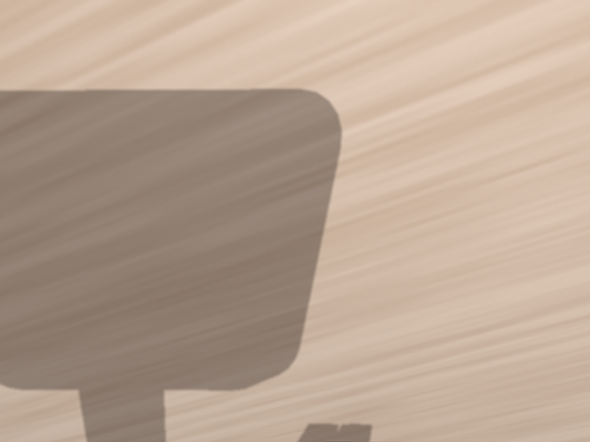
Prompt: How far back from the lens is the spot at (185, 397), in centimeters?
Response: I'd say 14 cm.

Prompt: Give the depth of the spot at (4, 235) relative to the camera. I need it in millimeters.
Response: About 106 mm.

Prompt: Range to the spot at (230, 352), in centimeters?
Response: Around 13 cm.

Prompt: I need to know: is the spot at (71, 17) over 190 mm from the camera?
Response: nope

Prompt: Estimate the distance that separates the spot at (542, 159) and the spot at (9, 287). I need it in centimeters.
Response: The distance is about 9 cm.

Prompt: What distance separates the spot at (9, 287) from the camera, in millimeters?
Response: Its depth is about 115 mm.

